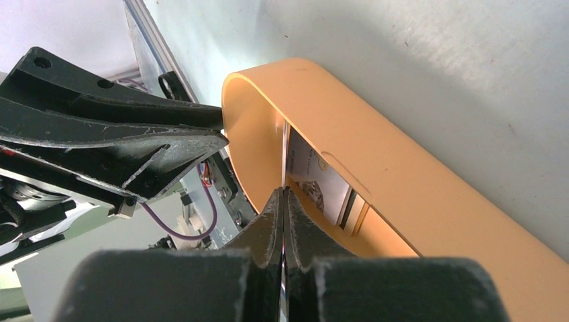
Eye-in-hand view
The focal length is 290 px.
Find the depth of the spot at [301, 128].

around 113 mm

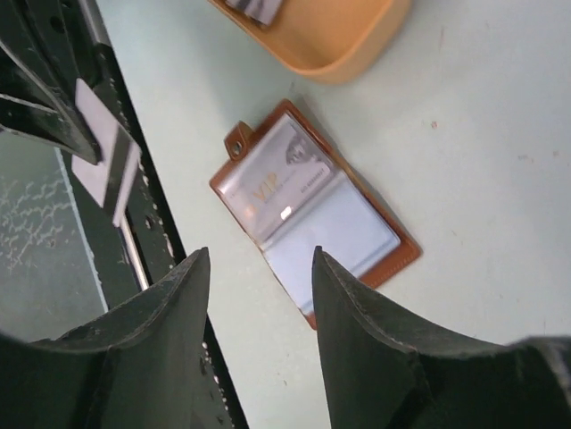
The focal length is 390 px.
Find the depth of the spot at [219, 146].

around 351 mm

